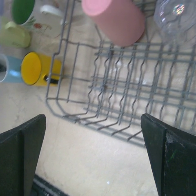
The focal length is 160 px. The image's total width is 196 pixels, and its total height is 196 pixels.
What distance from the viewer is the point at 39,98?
0.526 m

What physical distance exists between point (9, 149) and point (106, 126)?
258mm

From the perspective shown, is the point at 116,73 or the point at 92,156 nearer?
the point at 116,73

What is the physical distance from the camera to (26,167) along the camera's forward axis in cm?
10.5

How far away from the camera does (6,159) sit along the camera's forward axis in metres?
0.082

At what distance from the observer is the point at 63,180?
0.471m

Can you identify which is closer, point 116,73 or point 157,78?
point 157,78

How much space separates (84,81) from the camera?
1.411ft

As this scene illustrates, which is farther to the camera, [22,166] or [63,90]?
[63,90]

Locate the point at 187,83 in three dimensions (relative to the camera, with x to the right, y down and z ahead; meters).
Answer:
(0.170, -0.027, 0.307)

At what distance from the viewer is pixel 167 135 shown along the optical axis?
9.6 centimetres

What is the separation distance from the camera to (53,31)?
0.457 m

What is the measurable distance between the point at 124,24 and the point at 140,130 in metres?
0.218

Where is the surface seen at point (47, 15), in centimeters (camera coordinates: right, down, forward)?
(-12.8, -21.1, 40.4)

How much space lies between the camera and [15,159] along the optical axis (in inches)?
3.60

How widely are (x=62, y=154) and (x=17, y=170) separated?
0.403 metres

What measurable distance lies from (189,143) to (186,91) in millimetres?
262

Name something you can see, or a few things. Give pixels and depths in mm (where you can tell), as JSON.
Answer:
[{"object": "glass", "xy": [181, 18]}, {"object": "rack", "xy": [124, 85], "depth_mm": 370}]
